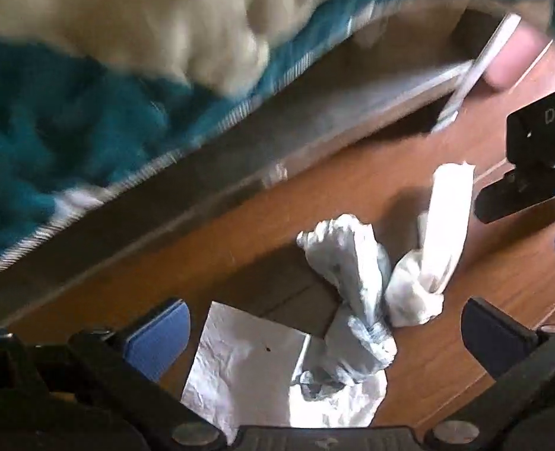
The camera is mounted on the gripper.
Query: Please tell me the depth of the spot at <244, 340> as seen from the camera. Roughly is fine. Write numbers in words.
Result: Three hundred fourteen millimetres
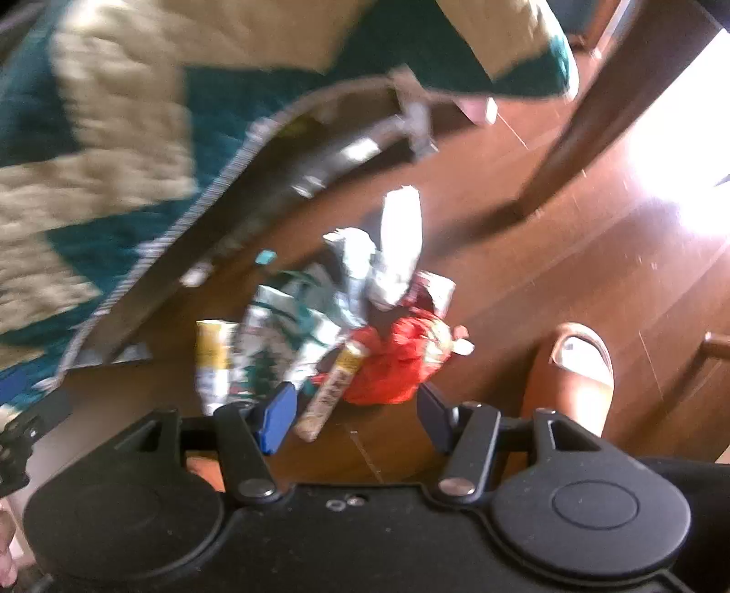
Query: Please tell me the depth of the spot at <432, 170> as seen from the camera. Roughly is fine. Write numbers in words.
Result: Four hundred four millimetres
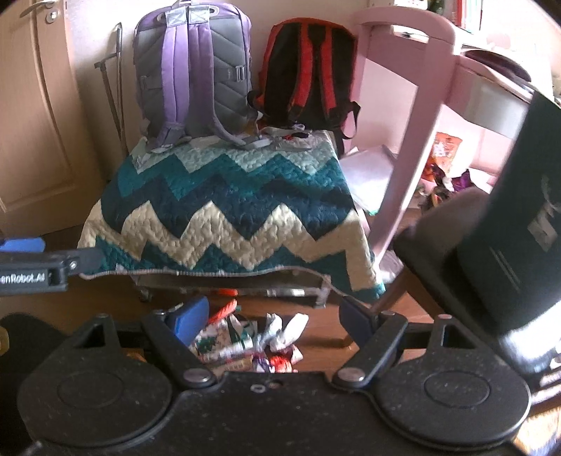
Query: Please tell me the depth of the spot at <421, 133> as seen from the camera. Roughly is fine. Write numbers in words.
Result: Three hundred seventy-four millimetres
